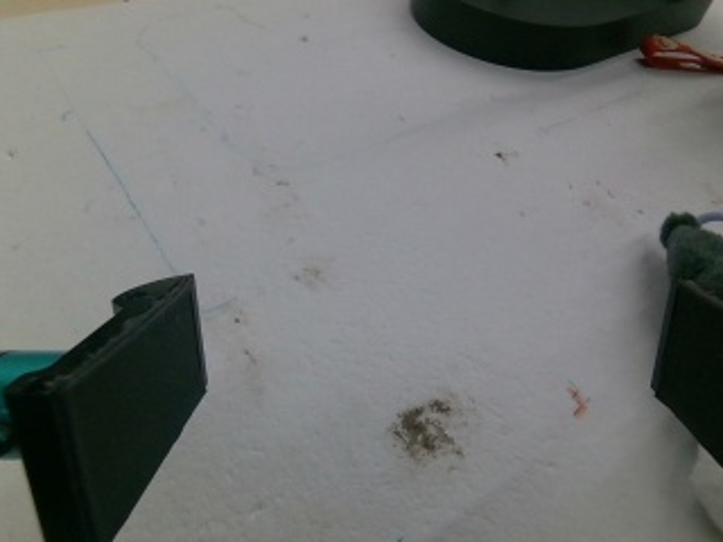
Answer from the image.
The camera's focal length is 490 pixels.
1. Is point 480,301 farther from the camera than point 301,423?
Yes.
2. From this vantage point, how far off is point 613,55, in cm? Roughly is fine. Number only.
34
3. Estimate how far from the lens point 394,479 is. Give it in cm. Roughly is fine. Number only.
15
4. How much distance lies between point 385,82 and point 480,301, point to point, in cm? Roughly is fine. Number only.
17
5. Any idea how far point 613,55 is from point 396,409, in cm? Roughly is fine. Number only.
32
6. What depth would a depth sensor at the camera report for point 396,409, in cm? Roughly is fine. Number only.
16
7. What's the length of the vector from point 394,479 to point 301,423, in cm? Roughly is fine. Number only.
3
